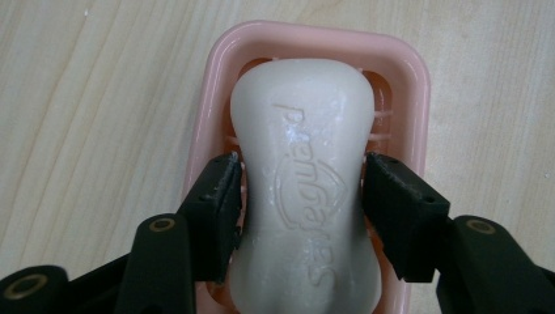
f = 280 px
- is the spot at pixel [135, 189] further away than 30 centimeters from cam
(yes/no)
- no
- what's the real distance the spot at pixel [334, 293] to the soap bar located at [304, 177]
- 3.1 centimeters
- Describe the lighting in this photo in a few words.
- Soft and somewhat dim
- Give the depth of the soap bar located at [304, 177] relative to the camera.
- 7.5 centimeters
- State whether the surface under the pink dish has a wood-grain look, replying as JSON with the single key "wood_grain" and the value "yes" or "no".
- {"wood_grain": "yes"}
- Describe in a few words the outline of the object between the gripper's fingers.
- Rounded hourglass, narrower in the middle
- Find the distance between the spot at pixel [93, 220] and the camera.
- 13.8 centimeters
